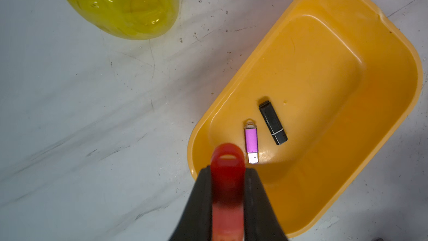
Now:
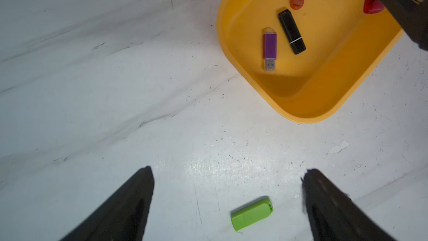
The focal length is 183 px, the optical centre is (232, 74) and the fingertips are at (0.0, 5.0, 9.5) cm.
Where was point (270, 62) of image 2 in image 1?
[253, 155]
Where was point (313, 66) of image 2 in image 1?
[298, 151]
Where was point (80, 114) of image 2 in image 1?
[83, 212]
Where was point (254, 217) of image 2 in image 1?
out of view
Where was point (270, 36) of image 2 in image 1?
[251, 130]
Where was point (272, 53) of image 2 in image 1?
[254, 147]
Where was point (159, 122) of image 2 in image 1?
[153, 213]
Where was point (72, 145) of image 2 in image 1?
[80, 239]
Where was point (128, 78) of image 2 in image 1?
[120, 178]
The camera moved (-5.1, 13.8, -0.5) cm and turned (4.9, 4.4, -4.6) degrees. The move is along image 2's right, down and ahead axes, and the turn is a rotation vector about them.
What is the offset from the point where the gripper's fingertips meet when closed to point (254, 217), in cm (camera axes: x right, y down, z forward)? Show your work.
In image 1: out of view, so can't triangulate
Depth ≈ 24.7 cm
Right of the camera ≈ 3.0 cm
Down from the camera ≈ 17.9 cm
Offset = (right, down, depth) − fingertips = (3.0, 17.9, 24.7) − (0.0, 5.0, 9.5) = (3.0, 12.9, 15.2) cm
Between the fingers? no
